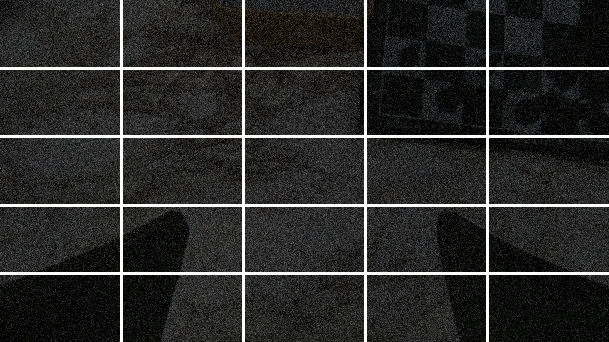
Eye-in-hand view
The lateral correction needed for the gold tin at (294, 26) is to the left.
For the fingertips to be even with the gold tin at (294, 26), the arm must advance 8 inches.
